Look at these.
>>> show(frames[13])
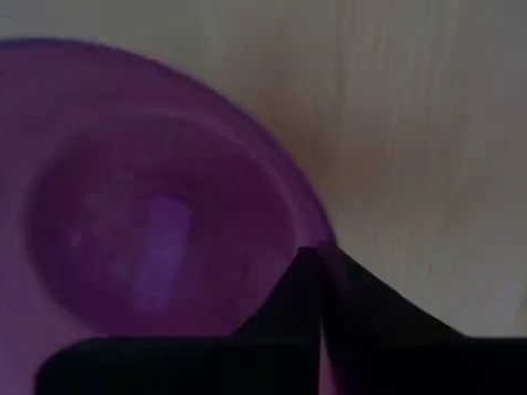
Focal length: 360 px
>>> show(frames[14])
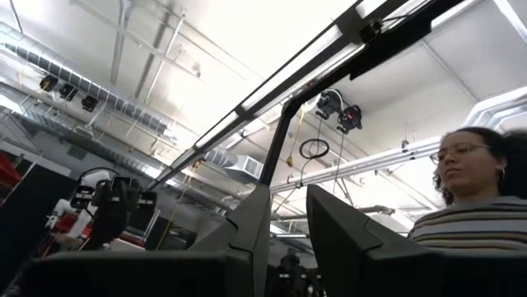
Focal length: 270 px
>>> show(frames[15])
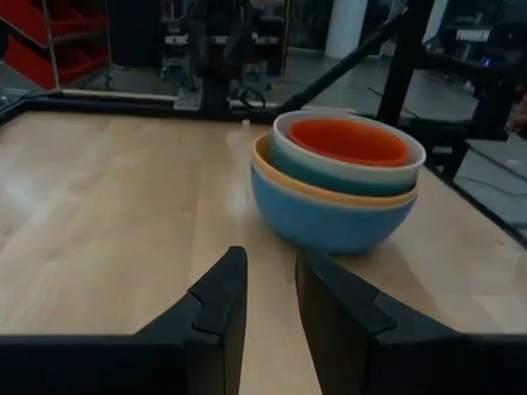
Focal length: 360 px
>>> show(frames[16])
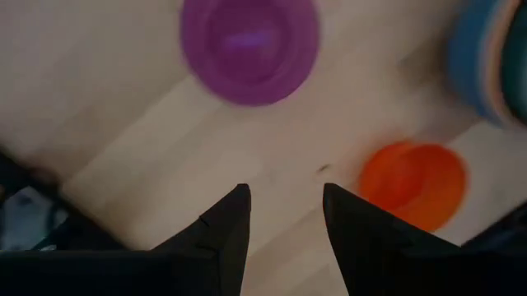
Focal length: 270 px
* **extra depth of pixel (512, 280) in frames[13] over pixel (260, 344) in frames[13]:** 0.097 m
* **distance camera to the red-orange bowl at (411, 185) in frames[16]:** 0.340 m
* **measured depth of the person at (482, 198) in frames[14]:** 0.730 m
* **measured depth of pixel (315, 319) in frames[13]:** 0.063 m
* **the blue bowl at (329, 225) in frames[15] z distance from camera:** 0.326 m
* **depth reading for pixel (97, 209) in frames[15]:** 0.391 m
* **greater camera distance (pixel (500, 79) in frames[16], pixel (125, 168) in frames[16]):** pixel (125, 168) in frames[16]
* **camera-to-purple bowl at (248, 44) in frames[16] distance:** 0.264 m
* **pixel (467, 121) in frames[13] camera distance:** 0.112 m
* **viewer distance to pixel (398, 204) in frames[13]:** 0.120 m
